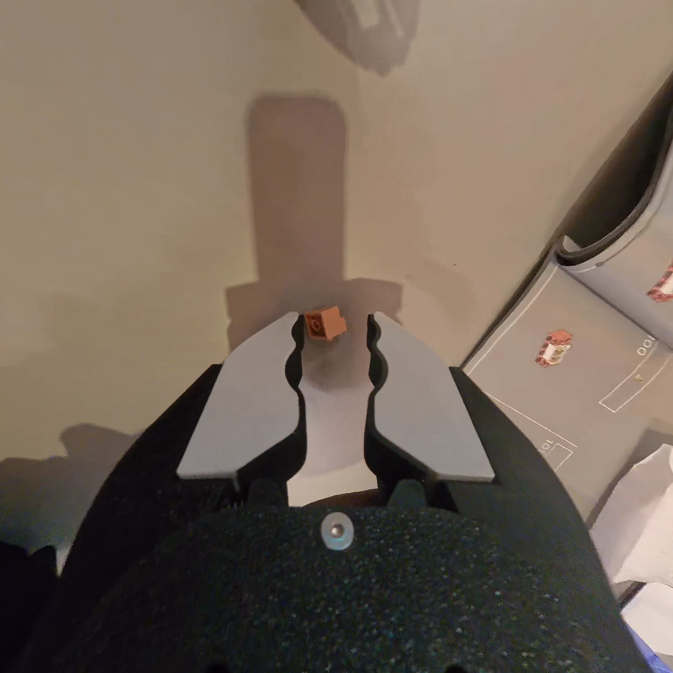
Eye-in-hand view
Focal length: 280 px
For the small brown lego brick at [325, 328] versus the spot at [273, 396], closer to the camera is the spot at [273, 396].
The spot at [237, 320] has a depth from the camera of 16.6 cm.
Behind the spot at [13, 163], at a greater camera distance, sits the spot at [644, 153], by 2.6 cm.
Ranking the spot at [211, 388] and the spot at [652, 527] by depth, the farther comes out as the spot at [652, 527].
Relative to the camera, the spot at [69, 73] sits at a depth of 12.6 cm.
